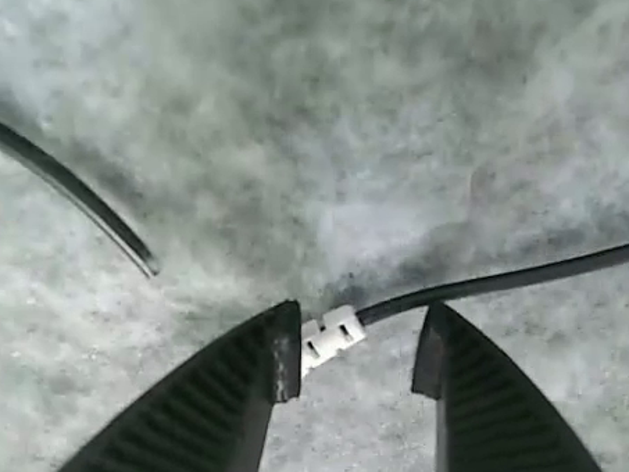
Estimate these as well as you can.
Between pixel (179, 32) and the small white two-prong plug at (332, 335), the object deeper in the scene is the small white two-prong plug at (332, 335).
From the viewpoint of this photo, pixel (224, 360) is 11 centimetres away.
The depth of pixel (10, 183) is 11 centimetres.
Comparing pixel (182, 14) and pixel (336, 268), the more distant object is pixel (336, 268).
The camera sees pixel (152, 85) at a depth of 10 centimetres.
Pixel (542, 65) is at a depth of 10 centimetres.
